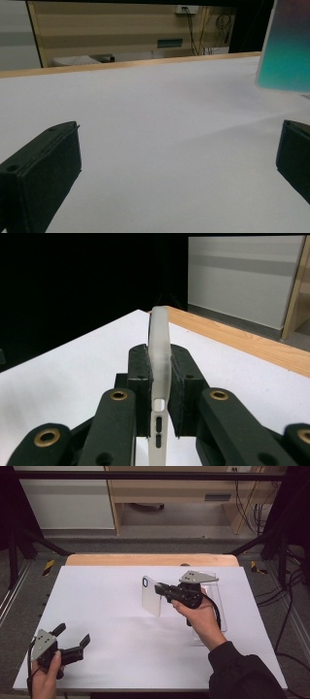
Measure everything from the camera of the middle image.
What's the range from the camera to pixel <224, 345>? approx. 16.8 inches
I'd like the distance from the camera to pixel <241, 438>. approx. 2.1 inches
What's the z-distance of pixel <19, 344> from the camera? approx. 42.2 inches
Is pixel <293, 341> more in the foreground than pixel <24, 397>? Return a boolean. false
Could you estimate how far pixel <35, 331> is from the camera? approx. 43.4 inches
